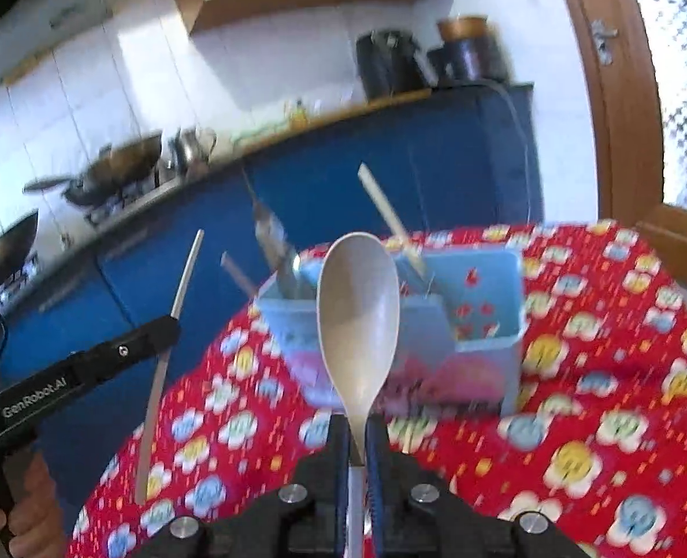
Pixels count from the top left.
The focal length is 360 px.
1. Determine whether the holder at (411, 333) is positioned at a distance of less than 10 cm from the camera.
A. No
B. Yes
A
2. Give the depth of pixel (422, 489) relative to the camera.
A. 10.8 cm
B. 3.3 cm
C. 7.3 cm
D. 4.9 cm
C
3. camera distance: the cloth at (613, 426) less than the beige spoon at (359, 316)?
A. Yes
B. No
B
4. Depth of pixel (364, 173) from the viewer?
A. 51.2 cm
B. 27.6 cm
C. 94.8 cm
B
